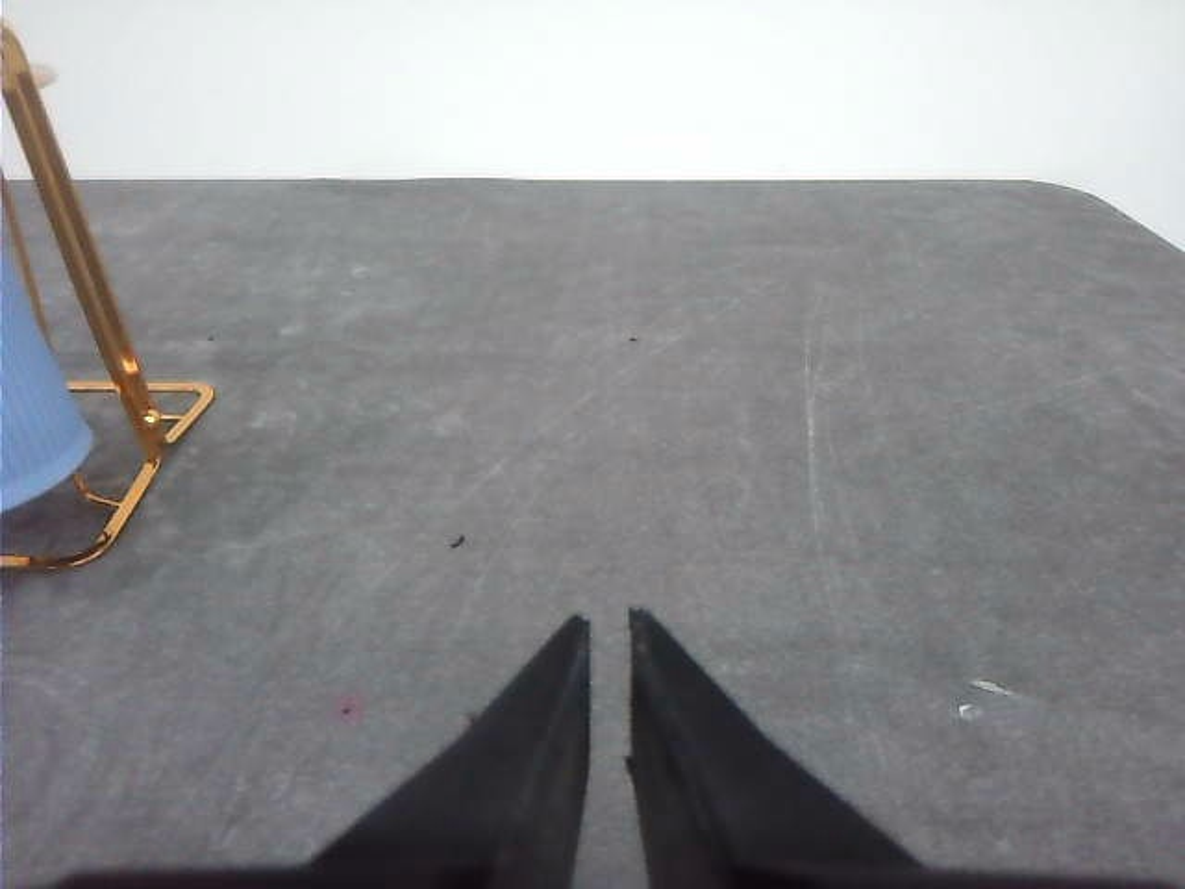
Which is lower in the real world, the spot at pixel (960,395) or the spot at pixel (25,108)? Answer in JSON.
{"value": "spot at pixel (960,395)"}
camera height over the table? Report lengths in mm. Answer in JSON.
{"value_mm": 206}
